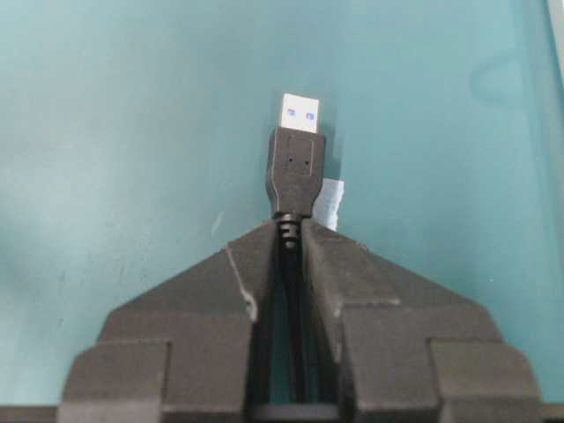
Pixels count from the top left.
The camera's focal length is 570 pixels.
Of the small pale tag near (327, 200) and the spot at (358, 363), the shallower in depth is the spot at (358, 363).
Relative to the camera, the plug near (297, 172) sits at a depth of 15 cm.
Along the camera's viewing axis, the spot at (504, 411) is 8 cm out.
The z-distance from the camera to the spot at (32, 189) is 16 cm.
The camera is separated from the spot at (206, 252) by 16 cm.
The spot at (530, 118) is at a depth of 17 cm.
In camera coordinates, the spot at (549, 170) has a depth of 17 cm.
The plug near (297, 172) and the spot at (504, 411) are 8 cm apart.
